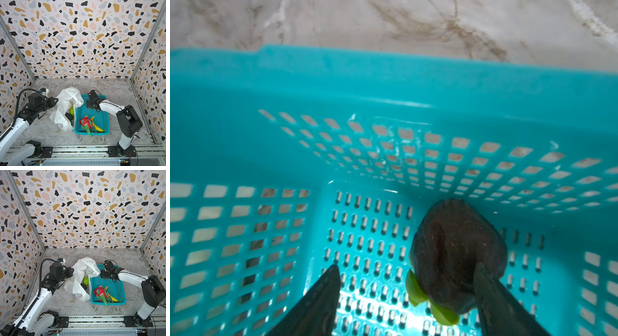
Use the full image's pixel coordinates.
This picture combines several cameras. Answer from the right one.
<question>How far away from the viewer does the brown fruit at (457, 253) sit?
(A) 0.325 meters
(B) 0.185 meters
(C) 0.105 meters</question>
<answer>C</answer>
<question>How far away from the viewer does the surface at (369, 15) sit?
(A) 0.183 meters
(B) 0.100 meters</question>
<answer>A</answer>
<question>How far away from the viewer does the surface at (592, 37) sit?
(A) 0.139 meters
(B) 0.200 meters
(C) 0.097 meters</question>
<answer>A</answer>
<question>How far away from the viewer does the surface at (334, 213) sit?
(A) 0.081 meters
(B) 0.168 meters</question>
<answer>B</answer>
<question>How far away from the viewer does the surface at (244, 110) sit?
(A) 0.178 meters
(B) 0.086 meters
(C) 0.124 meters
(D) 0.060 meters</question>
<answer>B</answer>
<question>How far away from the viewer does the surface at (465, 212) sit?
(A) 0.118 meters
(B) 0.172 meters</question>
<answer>A</answer>
